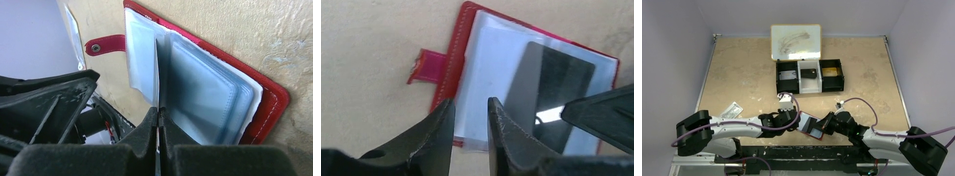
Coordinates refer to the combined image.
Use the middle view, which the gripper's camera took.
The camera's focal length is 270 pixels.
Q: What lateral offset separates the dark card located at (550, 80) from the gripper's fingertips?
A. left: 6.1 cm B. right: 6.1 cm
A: B
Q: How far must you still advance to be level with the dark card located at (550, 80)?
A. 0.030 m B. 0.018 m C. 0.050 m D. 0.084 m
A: C
